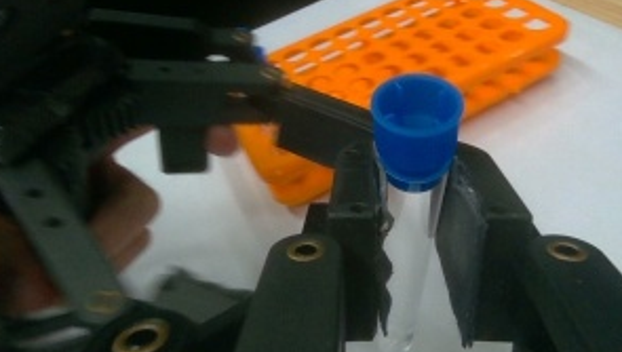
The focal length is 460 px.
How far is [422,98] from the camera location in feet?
0.229

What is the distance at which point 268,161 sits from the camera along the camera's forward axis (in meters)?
0.281

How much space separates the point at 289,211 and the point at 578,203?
182mm

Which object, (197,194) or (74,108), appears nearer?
(74,108)

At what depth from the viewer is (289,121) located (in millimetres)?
161

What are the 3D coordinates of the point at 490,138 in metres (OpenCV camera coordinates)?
(0.127, -0.027, 0.312)

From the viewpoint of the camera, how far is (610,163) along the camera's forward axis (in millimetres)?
272

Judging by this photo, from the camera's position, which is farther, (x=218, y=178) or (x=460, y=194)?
(x=218, y=178)

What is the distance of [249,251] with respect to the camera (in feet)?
0.979

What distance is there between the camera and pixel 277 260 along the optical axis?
68 millimetres

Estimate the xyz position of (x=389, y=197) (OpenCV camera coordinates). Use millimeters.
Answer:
(14, 4, 79)

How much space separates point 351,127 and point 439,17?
0.232 metres

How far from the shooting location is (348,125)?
0.510 feet

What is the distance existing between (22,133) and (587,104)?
333 mm

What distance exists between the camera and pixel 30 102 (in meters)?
0.126

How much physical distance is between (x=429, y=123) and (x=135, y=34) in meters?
0.132

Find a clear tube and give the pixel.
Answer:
(403, 272)

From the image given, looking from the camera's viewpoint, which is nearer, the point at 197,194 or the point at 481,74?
the point at 481,74
